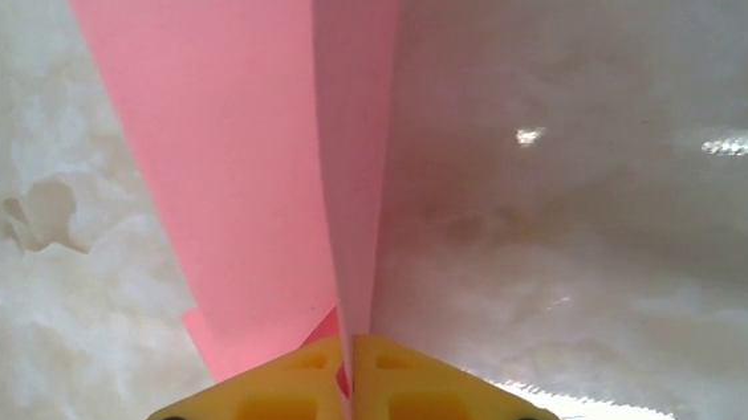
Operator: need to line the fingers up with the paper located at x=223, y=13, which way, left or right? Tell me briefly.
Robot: Left, I think.
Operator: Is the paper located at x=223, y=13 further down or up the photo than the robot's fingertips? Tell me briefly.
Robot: In the photo, the paper located at x=223, y=13 appears further up.
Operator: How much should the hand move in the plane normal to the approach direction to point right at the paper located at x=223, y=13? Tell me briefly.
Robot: Go 0.036 m left and 0.047 m up.
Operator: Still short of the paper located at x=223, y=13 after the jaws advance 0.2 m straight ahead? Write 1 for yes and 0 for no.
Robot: 0
